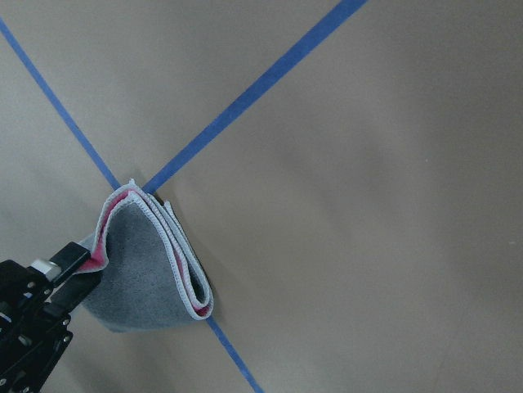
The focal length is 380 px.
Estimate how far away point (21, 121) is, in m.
0.373
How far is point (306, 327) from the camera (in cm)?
30.0
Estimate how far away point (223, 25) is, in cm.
25.1
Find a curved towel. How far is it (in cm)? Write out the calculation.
Location: (155, 286)
Endpoints: (103, 206), (163, 327)
Span in pixels = √((163 − 103)² + (327 − 206)²) = 135 px
Actual span ≈ 12.4 cm
Distance = focal length × actual span ÷ span in pixels = 380 × 12.4 ÷ 135 = 34.9 cm
